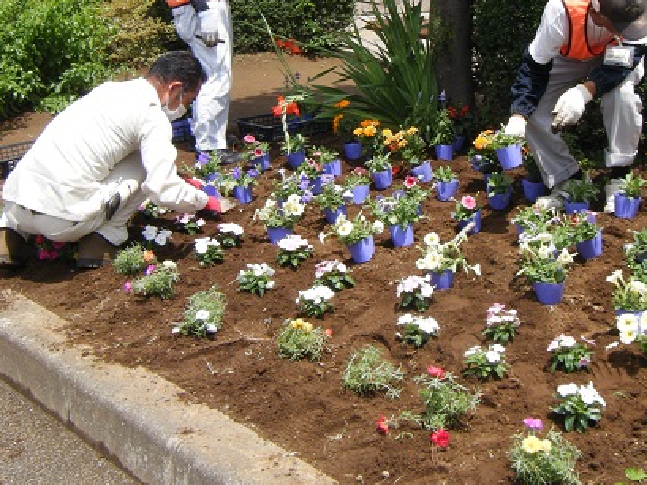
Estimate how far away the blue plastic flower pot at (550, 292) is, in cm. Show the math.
Edges: (533, 288), (564, 288)
Actual size ~ 12.0 cm
Size in the image = 564 - 533 = 31 px
Focal length ~ 960 px
Distance from the camera = focal length * actual size / size in the image = 960 * 12.0 / 31 = 371.6 cm
